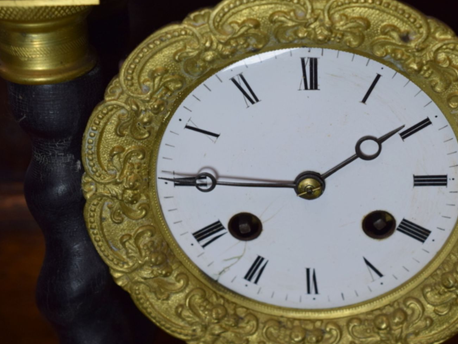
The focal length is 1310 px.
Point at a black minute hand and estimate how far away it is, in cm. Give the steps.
Location: (211, 182)
Opposite edges: (157, 178), (294, 185)
Size in the image = √((294 - 157)² + (185 - 178)²) = 137 px
Real size ≈ 4.3 cm
Depth = focal length × real size / size in the image = 1310 × 4.3 / 137 = 41.1 cm
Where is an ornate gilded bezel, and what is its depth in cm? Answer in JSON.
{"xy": [288, 328], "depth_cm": 43.3}
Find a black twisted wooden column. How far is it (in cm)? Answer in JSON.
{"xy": [68, 239], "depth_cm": 42.0}
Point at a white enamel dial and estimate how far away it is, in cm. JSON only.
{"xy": [316, 140], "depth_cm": 41.1}
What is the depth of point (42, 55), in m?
0.394
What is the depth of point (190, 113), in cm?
40.8
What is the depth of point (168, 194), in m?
0.418
